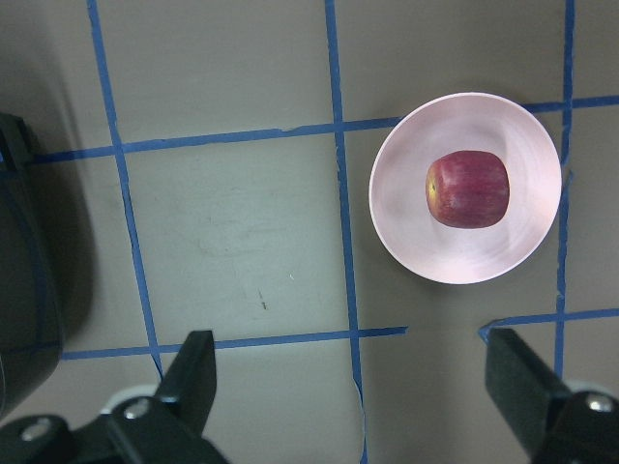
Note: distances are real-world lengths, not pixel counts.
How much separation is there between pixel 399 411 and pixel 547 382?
1.570ft

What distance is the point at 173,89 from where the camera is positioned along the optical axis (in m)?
0.468

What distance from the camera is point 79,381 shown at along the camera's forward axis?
21.50 inches

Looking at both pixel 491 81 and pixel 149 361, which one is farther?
pixel 149 361

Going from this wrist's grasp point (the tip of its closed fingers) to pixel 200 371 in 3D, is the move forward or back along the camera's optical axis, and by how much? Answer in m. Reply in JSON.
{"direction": "back", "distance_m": 0.033}

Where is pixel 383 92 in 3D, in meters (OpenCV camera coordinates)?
(0.068, -0.142, 0.467)

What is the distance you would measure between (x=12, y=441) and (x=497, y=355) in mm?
124

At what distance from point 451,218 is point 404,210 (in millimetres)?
69

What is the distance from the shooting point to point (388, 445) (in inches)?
22.07

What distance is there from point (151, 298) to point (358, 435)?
11.84 inches

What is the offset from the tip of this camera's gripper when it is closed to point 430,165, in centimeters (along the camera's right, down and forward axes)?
(10.2, -10.3, 29.2)

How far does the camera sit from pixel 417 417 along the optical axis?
0.551 m

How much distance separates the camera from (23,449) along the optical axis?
8.6 centimetres

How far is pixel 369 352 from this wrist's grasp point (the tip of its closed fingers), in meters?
0.391

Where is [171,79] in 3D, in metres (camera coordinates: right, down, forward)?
(-0.150, -0.155, 0.466)

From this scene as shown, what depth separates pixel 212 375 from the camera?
140 millimetres

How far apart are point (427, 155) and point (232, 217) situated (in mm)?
221

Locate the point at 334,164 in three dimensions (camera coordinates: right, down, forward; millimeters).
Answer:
(18, -70, 484)

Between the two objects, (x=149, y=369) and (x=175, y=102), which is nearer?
(x=175, y=102)

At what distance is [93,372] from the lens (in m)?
0.543

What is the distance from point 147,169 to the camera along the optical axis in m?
0.487

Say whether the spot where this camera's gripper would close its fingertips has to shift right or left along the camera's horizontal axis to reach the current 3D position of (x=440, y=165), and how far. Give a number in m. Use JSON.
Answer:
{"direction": "right", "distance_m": 0.105}

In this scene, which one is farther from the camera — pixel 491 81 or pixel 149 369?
pixel 149 369

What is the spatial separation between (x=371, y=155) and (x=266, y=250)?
0.156 meters

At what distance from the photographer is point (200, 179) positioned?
48.9 centimetres
